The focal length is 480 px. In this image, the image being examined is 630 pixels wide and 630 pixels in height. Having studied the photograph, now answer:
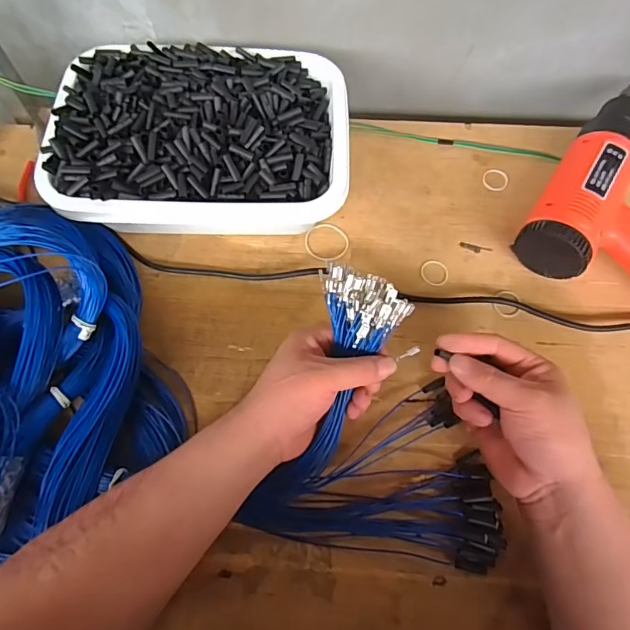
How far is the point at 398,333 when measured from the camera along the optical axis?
47.9 cm

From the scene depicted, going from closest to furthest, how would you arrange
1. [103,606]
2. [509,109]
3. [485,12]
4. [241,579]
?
[103,606], [241,579], [485,12], [509,109]

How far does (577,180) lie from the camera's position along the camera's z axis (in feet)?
1.541

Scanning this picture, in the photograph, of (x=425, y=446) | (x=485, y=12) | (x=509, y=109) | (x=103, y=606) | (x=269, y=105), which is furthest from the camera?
(x=509, y=109)

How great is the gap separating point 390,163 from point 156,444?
1.303 ft

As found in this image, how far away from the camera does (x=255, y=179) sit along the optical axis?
45.8 cm

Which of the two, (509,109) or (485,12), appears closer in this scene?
(485,12)

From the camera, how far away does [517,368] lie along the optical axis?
14.94 inches

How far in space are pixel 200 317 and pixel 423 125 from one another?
0.355 m

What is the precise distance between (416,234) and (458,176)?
0.098 meters

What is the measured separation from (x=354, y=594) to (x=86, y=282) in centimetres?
36.0

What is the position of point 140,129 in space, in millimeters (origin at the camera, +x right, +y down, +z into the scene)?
(-167, -177, 456)

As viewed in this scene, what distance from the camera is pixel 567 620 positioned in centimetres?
33.5

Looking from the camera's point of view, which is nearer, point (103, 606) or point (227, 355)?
point (103, 606)

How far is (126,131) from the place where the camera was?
45.3 cm

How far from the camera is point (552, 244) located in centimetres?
45.7

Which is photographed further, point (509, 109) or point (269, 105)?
point (509, 109)

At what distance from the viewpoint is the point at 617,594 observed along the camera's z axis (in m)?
0.317

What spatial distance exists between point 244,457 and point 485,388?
0.628 feet

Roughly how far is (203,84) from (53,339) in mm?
285

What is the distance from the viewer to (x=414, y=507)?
0.410 metres

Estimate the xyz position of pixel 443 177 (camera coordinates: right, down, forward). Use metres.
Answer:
(0.150, -0.160, 0.557)

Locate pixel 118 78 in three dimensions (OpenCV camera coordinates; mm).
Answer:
(-199, -239, 483)
